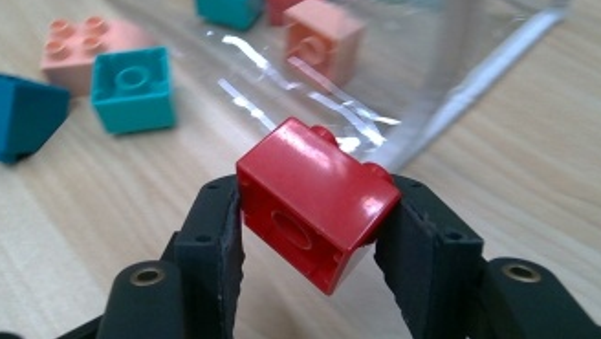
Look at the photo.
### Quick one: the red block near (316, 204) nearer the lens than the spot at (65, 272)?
yes

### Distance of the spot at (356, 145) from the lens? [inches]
about 7.1 inches

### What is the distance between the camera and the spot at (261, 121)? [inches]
about 7.3 inches

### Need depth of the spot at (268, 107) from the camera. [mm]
about 191 millimeters

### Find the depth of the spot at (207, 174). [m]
about 0.166 meters

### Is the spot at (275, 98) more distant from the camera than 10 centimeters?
yes

